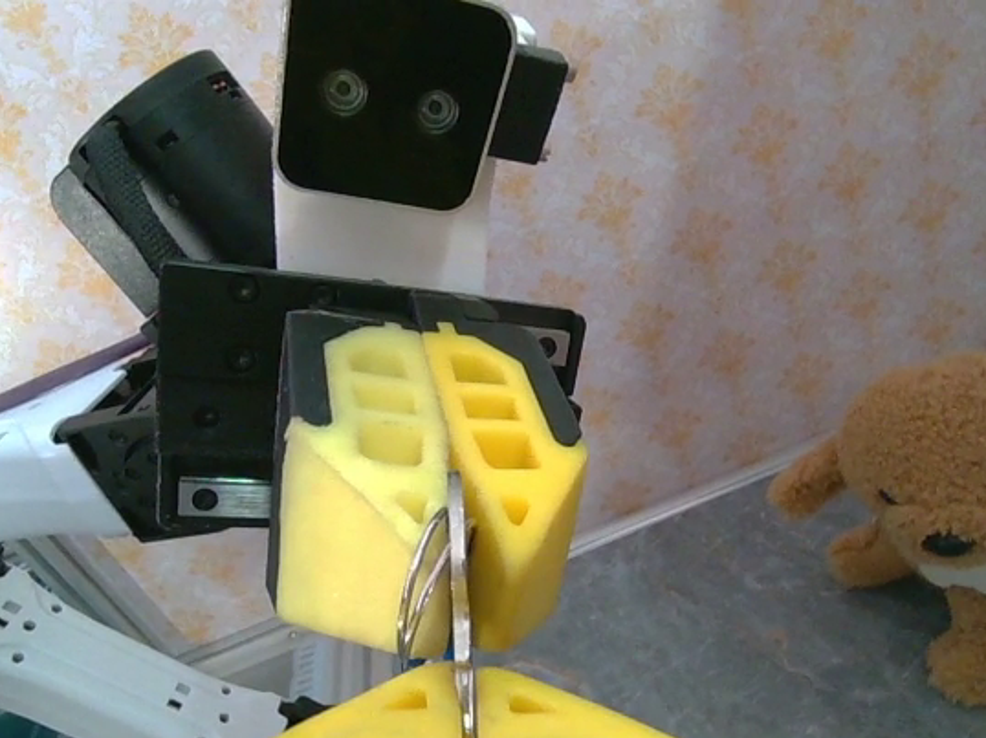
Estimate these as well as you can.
<question>To line the flat silvery key seen at [459, 583] up vertically with the brown teddy bear seen at [944, 524] in the picture, must the flat silvery key seen at [459, 583] slide to the left?
[1] yes
[2] no</question>
<answer>2</answer>
<question>If I want a cropped picture showing the brown teddy bear seen at [944, 524] without the flat silvery key seen at [459, 583], should I cut from the right or left side?
[1] right
[2] left</question>
<answer>2</answer>
<question>Would the brown teddy bear seen at [944, 524] need a longer hook than the flat silvery key seen at [459, 583] to pull it in to the camera?
[1] no
[2] yes</question>
<answer>2</answer>
<question>With +z pointing forward from the camera, does the flat silvery key seen at [459, 583] have the lesser z coordinate compared with the brown teddy bear seen at [944, 524]?
[1] yes
[2] no</question>
<answer>1</answer>
